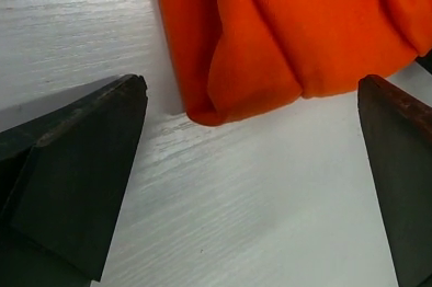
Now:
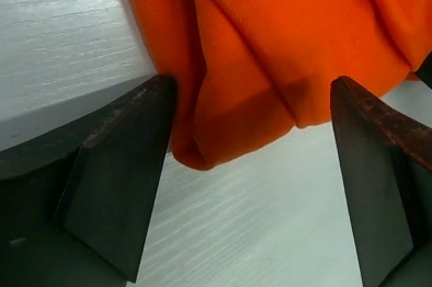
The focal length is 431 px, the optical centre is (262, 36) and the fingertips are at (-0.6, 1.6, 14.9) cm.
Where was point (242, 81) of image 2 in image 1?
[254, 43]
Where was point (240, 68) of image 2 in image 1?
[253, 31]
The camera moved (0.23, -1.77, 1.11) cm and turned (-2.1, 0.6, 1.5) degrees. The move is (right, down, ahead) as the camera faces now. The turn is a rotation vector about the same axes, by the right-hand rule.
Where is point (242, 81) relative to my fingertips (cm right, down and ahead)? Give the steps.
Same point in image 1: (254, 43)
Lens distortion: small
Without the rotation = (254, 43) rotated by (2.1, -0.6, -1.5) degrees = (249, 27)
Shift in y = 27 - 81 = -54 px
Pixels from centre = 27 - 36 = -9 px
Depth = (focal length * move down - pixels from centre * move ahead) / shift = (431 * (-1.77) - (-9) * 1.11) / (-54) = (-762.87 - (-9.99)) / (-54) = -752.88 / (-54) = 13.9 cm
Right of the camera = (x - centre x) * depth / focal length = (242 - 262) * 13.9 / 431 = -0.6 cm
Down from the camera = (y - centre y) * depth / focal length = (81 - 36) * 13.9 / 431 = 1.5 cm
From the fingertips = (right, down, depth) - fingertips = (-0.6, 1.5, 13.9) - (-0.6, 1.6, 14.9) = (0.0, -0.1, -1.0) cm
If I closed now, would that point be between the fingertips? yes
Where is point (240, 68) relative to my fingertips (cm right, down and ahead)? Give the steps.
Same point in image 1: (253, 31)
Lens distortion: small
Without the rotation = (253, 31) rotated by (2.1, -0.6, -1.5) degrees = (248, 15)
Shift in y = 15 - 68 = -53 px
Pixels from centre = 15 - 36 = -21 px
Depth = (focal length * move down - pixels from centre * move ahead) / shift = (431 * (-1.77) - (-21) * 1.11) / (-53) = (-762.87 - (-23.31)) / (-53) = -739.56 / (-53) = 14.0 cm
Right of the camera = (x - centre x) * depth / focal length = (240 - 262) * 14.0 / 431 = -0.7 cm
Down from the camera = (y - centre y) * depth / focal length = (68 - 36) * 14.0 / 431 = 1.0 cm
From the fingertips = (right, down, depth) - fingertips = (-0.7, 1.0, 14.0) - (-0.6, 1.6, 14.9) = (-0.1, -0.6, -0.9) cm
If I closed now, would that point be between the fingertips? maybe
